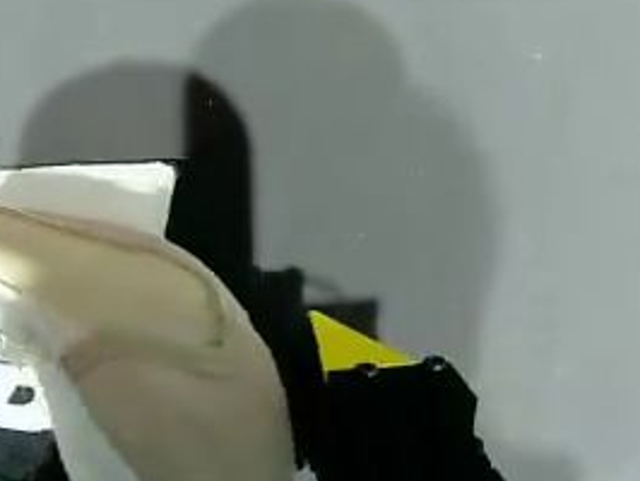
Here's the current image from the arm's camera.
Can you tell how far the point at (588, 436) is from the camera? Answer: 0.205 m
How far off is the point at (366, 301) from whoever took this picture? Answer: 0.168 m
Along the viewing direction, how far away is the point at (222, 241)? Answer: 0.154 m
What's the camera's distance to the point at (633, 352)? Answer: 0.204 m
